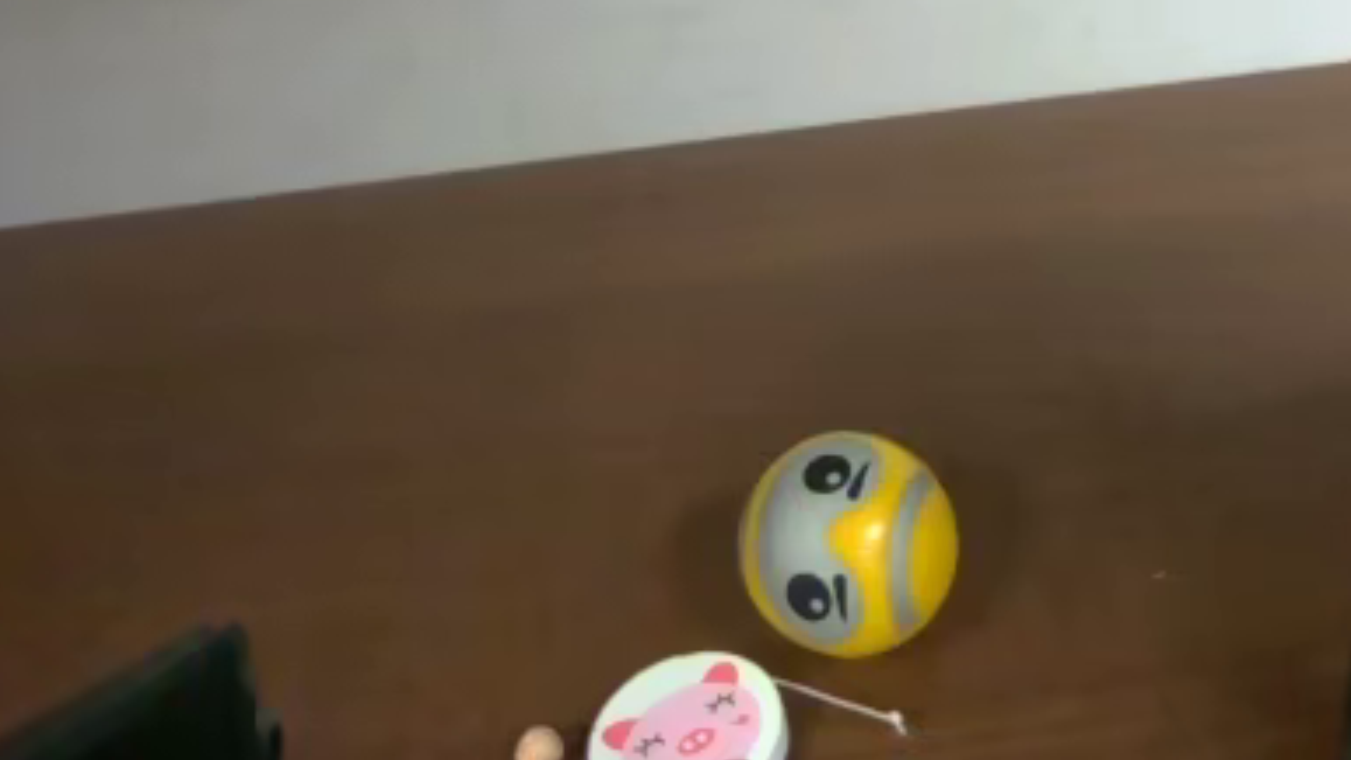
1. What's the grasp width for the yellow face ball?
2.2 inches
